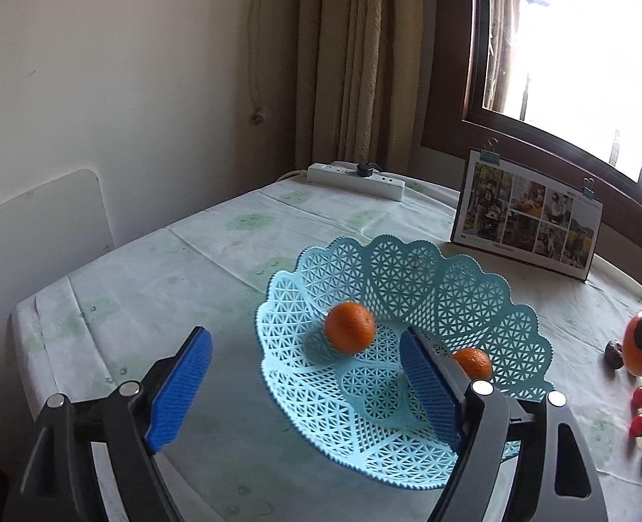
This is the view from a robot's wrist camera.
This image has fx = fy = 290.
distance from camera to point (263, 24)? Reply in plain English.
The z-distance from the camera to point (263, 24) is 57.7 cm.
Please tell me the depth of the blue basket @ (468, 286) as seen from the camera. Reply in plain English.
The range from the camera to the blue basket @ (468, 286) is 24.0 cm.
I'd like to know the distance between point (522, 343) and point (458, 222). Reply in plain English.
Between point (522, 343) and point (458, 222), the distance is 23.8 cm.
